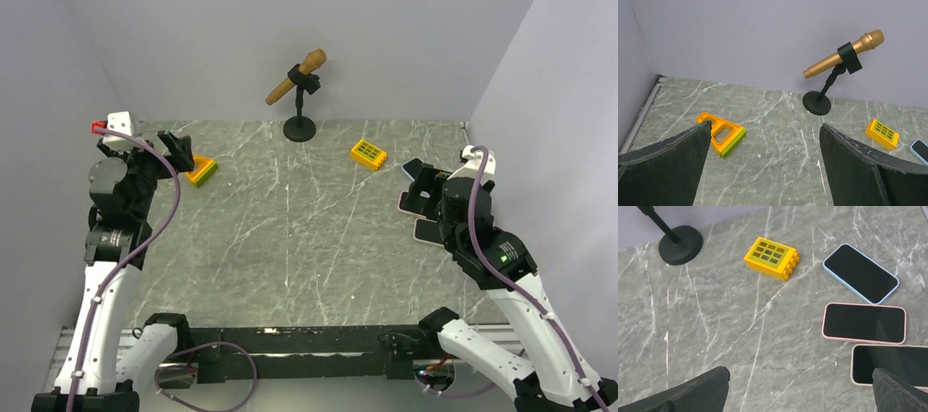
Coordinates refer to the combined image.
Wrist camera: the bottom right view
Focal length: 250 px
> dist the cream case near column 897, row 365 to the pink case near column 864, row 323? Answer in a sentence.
It comes to 9.6 centimeters.
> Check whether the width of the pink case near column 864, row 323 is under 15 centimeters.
yes
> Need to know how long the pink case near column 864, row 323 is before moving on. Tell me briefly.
About 15.0 centimeters, I think.
